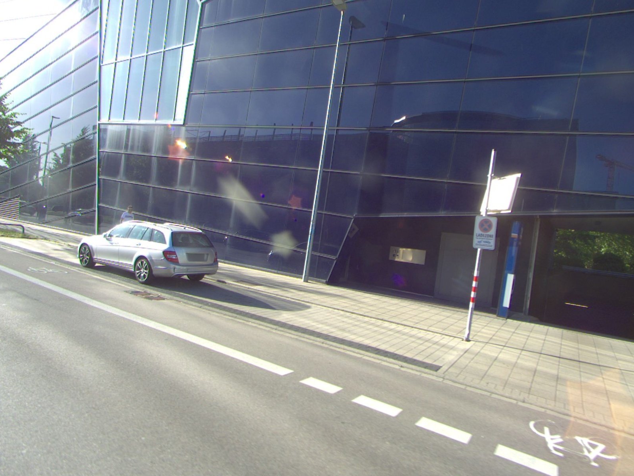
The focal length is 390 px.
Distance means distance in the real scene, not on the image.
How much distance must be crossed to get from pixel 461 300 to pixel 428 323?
4.46m

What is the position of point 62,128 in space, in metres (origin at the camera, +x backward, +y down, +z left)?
(-23.46, -6.13, 14.87)

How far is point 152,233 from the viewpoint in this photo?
9.87 meters

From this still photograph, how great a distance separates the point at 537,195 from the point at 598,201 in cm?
126

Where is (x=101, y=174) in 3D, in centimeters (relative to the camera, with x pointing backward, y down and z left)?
(-2071, -316, 1115)

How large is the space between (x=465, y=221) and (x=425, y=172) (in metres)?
2.43

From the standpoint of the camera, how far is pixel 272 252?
14149mm

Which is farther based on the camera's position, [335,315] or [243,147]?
[243,147]

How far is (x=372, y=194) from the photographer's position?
1206 cm

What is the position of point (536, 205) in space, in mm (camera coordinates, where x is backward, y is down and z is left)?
(-9527, -780, -5424)

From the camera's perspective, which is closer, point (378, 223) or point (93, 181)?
point (378, 223)

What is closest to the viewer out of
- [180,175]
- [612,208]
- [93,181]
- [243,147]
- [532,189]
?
[612,208]

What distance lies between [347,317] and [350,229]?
4680 mm

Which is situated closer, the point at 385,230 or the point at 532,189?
the point at 532,189

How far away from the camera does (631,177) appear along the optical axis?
856 centimetres

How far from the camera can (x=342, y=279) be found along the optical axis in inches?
559

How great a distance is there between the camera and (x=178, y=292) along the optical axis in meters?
9.00

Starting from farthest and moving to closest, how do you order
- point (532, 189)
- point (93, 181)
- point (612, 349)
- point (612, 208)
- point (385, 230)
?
point (93, 181) → point (385, 230) → point (532, 189) → point (612, 208) → point (612, 349)

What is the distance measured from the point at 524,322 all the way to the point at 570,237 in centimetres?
2442

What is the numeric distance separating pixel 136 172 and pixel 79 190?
5342mm

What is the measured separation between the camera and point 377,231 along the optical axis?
46.1 ft

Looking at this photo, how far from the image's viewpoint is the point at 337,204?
1266 centimetres

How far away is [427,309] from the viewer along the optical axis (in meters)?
10.0
